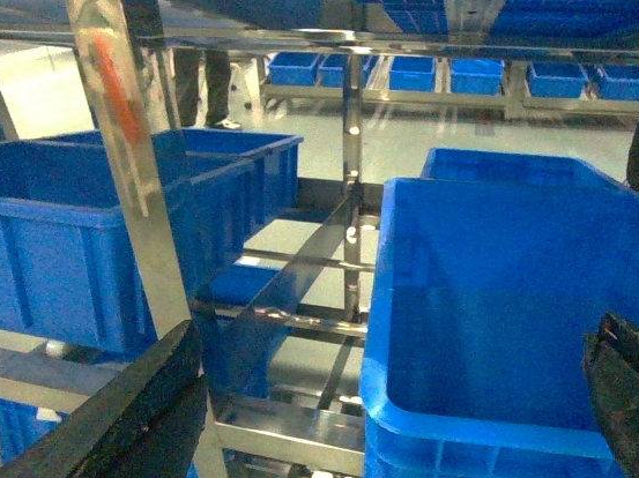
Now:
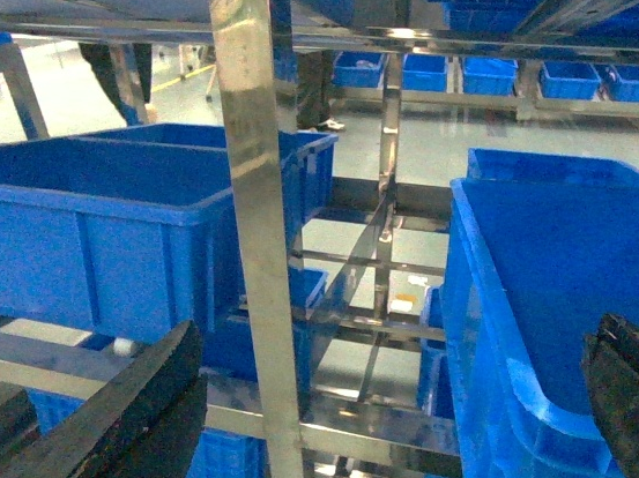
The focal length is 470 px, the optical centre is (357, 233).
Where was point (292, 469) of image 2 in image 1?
[216, 468]
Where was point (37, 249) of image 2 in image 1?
out of view
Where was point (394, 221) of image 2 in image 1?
[360, 221]
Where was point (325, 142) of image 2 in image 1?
[285, 143]
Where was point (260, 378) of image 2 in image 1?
hidden
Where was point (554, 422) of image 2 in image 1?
[384, 420]
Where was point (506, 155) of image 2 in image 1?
[468, 154]
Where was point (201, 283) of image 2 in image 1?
[128, 285]
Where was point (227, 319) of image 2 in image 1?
hidden
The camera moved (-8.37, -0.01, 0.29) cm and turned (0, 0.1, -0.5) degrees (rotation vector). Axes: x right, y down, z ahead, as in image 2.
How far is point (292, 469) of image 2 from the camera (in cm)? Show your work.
Same point in image 1: (216, 468)
Lens distortion: small
Without the rotation = (216, 468) rotated by (0, -0.1, 0.5) degrees = (213, 467)
Disparity in x = 213 − 292 = -79 px
Pixels from centre = 213 − 357 = -144 px
Depth = (focal length × move right − pixels from centre × move ahead) ÷ disparity = (470 × (-8.37) − (-144) × 0.29) ÷ (-79) = (-3933.9 − (-41.76)) ÷ (-79) = -3892.14 ÷ (-79) = 49.3 cm
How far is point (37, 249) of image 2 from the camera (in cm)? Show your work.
Same point in image 1: out of view, so can't triangulate
Depth by eye ≈ 51.8 cm
